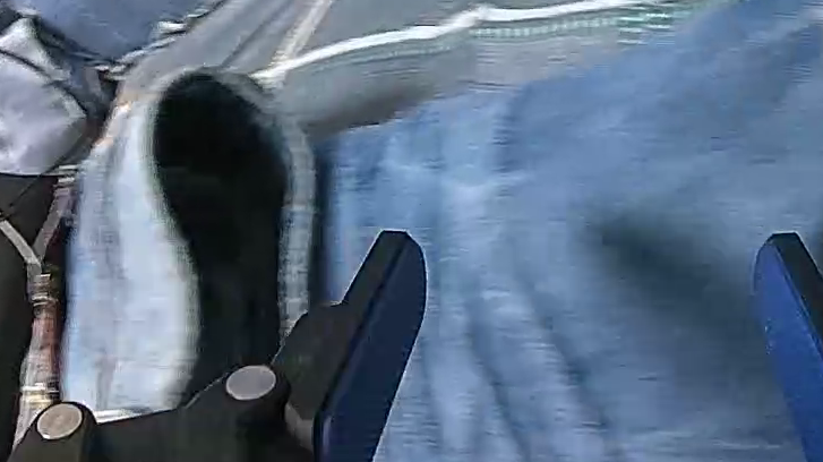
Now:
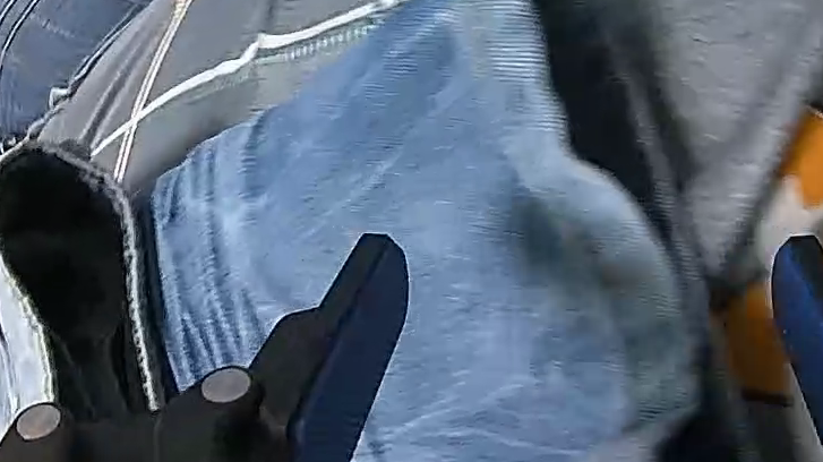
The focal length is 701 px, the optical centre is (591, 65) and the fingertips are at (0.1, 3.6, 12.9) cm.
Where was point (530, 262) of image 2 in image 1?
out of view
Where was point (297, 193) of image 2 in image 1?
[585, 173]
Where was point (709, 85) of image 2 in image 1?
out of view
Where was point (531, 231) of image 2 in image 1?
out of view
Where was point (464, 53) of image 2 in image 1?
out of view
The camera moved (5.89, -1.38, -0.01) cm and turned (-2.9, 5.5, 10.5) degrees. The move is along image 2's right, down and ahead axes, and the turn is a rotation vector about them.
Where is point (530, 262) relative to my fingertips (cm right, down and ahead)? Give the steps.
Match in image 1: out of view, so can't triangulate
Depth ≈ 13.9 cm
Right of the camera = (x - centre x) · depth / focal length = (530 - 591) · 13.9 / 701 = -1.2 cm
Down from the camera = (y - centre y) · depth / focal length = (262 - 65) · 13.9 / 701 = 3.9 cm
Offset = (right, down, depth) - fingertips = (-1.2, 3.9, 13.9) - (0.1, 3.6, 12.9) = (-1.3, 0.3, 1.0) cm
Between the fingers? maybe
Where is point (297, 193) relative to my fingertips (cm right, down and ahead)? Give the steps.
Match in image 1: (585, 173)
Lens distortion: too large to triangulate
Depth ≈ 17.5 cm
Right of the camera ≈ -8.0 cm
Down from the camera ≈ 3.4 cm
Offset = (right, down, depth) - fingertips = (-8.0, 3.4, 17.5) - (0.1, 3.6, 12.9) = (-8.1, -0.2, 4.6) cm
Between the fingers? no
